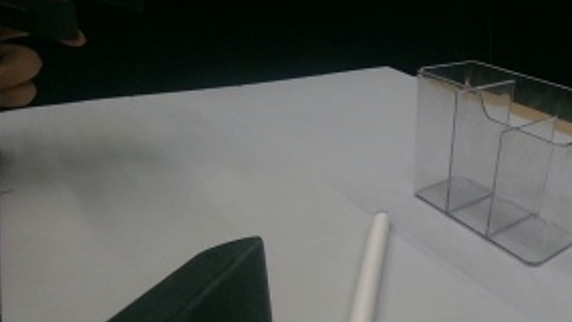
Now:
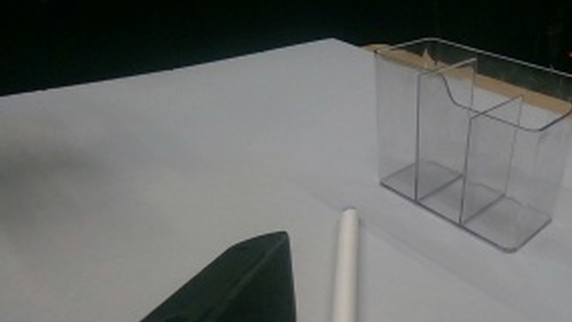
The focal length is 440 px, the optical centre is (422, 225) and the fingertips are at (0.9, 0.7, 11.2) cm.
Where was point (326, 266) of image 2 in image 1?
[353, 262]
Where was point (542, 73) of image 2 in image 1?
out of view
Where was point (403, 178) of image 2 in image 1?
[437, 191]
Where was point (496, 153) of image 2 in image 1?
[525, 169]
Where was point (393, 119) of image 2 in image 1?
[431, 133]
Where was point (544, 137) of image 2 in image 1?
[571, 153]
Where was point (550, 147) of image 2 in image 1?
out of view
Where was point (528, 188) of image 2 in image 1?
[555, 206]
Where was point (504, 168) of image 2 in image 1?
[532, 185]
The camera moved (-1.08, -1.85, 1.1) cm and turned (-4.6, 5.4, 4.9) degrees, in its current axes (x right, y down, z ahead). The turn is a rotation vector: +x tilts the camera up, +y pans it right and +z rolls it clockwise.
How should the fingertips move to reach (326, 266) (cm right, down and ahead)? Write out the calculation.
Same point in image 1: (353, 262)
Lens distortion: small
With the camera's turn undone = (353, 262) rotated by (4.6, -5.4, -4.9) degrees = (312, 235)
Shift in y = 235 - 266 = -31 px
Pixels from centre = 235 - 225 = 10 px
Depth = (focal length * move down - pixels from centre * move ahead) / shift = (440 * (-1.85) - 10 * 1.1) / (-31) = (-814 - 11) / (-31) = -825 / (-31) = 26.6 cm
Right of the camera = (x - centre x) * depth / focal length = (326 - 422) * 26.6 / 440 = -5.8 cm
Down from the camera = (y - centre y) * depth / focal length = (266 - 225) * 26.6 / 440 = 2.5 cm
Offset = (right, down, depth) - fingertips = (-5.8, 2.5, 26.6) - (0.9, 0.7, 11.2) = (-6.7, 1.8, 15.4) cm
Is that point where the fingertips would close? no
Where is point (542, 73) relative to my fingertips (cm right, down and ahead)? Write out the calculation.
Same point in image 1: out of view, so can't triangulate
Depth ~ 27.5 cm
Right of the camera = (x - centre x) * depth / focal length = (542 - 422) * 27.5 / 440 = 7.5 cm
Down from the camera = (y - centre y) * depth / focal length = (73 - 225) * 27.5 / 440 = -9.5 cm
Offset = (right, down, depth) - fingertips = (7.5, -9.5, 27.5) - (0.9, 0.7, 11.2) = (6.6, -10.2, 16.3) cm
Is that point where the fingertips would close? no
